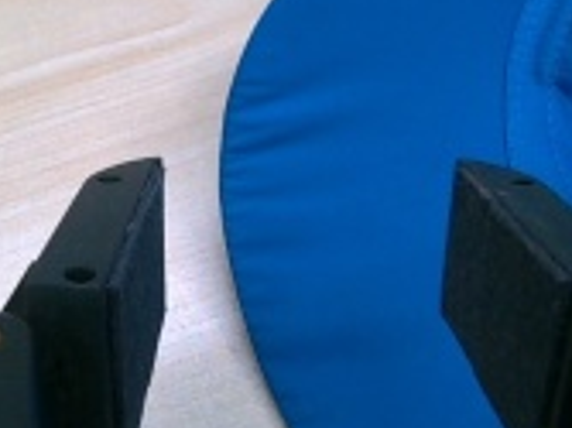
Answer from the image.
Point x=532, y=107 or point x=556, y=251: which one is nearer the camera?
I'd say point x=556, y=251.
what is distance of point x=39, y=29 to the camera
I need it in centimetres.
20.7 centimetres or so.
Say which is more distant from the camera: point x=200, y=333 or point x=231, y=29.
Probably point x=231, y=29.
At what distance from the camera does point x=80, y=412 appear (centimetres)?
Looks like 7.9 centimetres.
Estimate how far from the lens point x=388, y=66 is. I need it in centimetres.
16.6 centimetres or so.
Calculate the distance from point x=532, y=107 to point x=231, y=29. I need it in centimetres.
Straight line: 8.4 centimetres.
